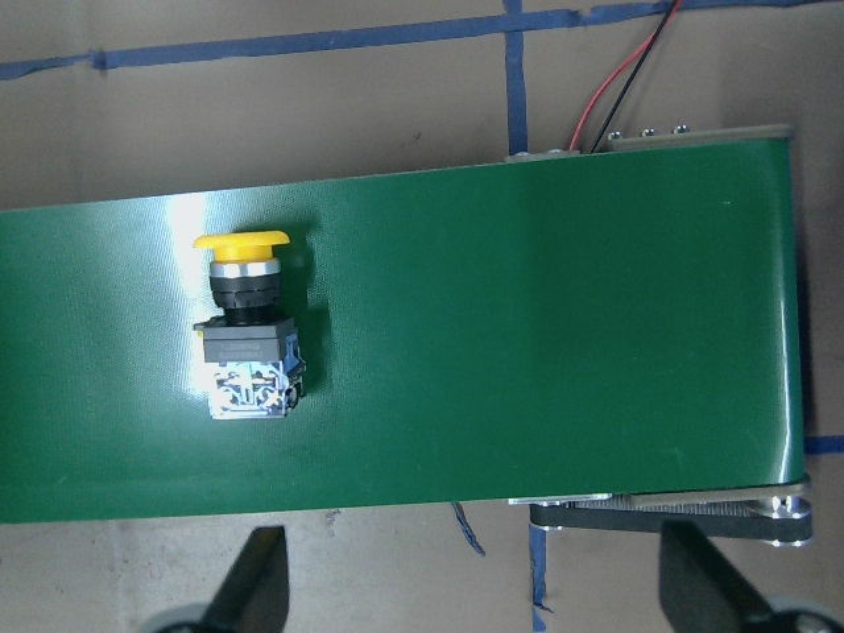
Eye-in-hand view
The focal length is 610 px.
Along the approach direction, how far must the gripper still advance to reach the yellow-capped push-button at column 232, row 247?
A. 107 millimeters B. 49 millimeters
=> A
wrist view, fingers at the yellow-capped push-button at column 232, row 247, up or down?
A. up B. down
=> A
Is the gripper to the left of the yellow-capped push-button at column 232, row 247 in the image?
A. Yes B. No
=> B
